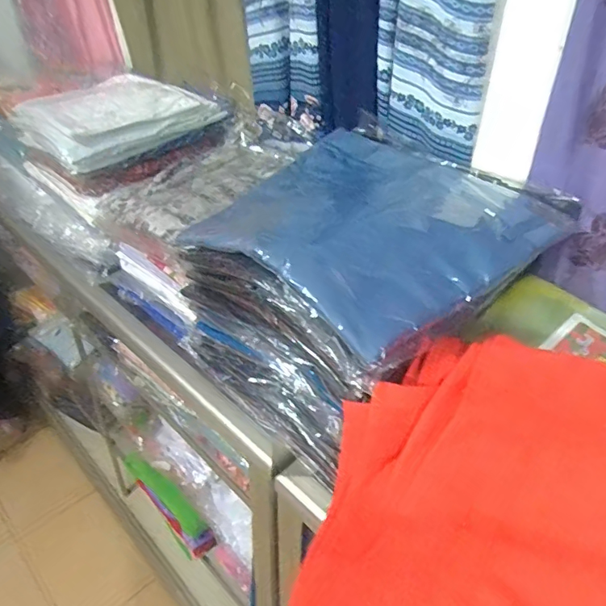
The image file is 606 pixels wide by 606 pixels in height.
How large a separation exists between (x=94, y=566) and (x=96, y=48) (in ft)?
4.87

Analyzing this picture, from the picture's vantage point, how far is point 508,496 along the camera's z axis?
1.180 ft

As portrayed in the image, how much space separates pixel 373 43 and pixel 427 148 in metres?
0.16

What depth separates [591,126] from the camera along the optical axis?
491 mm

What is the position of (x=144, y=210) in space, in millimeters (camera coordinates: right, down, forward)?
(-225, -131, 685)

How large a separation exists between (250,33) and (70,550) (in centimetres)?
153.6

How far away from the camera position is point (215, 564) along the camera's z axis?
1126mm

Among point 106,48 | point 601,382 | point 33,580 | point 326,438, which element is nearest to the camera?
point 601,382

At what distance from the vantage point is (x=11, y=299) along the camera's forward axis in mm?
1361

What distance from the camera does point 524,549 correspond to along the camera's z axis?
33.7 cm

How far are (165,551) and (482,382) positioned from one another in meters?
1.33

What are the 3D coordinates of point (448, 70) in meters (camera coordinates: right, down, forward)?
(0.172, -0.276, 0.576)

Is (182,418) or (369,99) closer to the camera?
(369,99)

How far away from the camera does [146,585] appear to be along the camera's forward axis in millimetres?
1428

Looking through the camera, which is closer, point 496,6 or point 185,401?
point 496,6

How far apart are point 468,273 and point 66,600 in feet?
5.22

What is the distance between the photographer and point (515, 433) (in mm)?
387

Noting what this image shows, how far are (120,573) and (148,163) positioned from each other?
125.9 cm

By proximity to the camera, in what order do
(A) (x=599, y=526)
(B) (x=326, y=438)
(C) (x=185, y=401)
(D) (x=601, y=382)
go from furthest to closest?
(C) (x=185, y=401), (B) (x=326, y=438), (D) (x=601, y=382), (A) (x=599, y=526)

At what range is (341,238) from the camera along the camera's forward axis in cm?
46.9

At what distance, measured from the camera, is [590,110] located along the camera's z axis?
48.7 cm

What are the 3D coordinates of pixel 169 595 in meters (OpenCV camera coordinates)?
(-0.383, 0.843, 1.397)

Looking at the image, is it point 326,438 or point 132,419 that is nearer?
point 326,438
